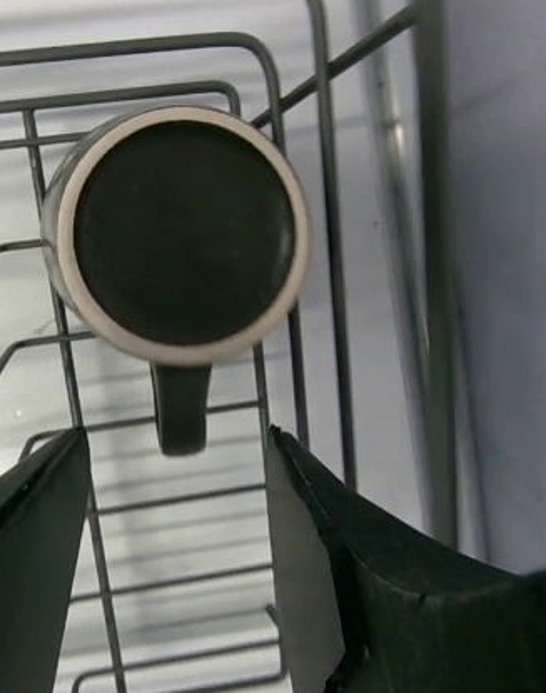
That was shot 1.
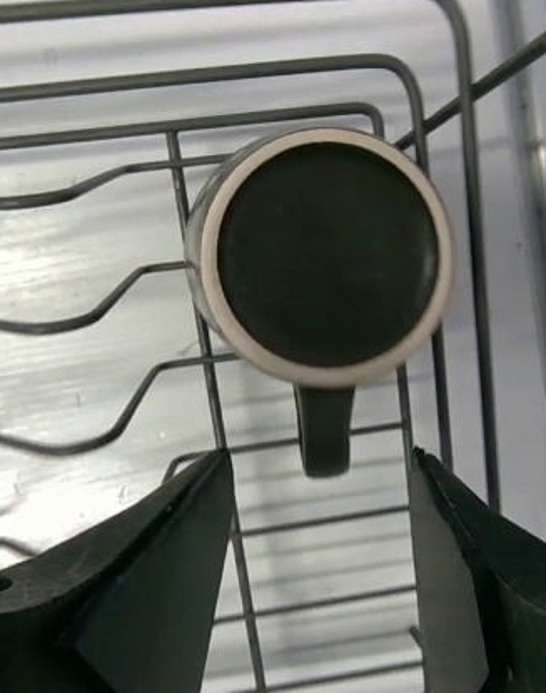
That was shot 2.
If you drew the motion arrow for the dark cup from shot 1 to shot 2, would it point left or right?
right
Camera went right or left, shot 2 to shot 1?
right
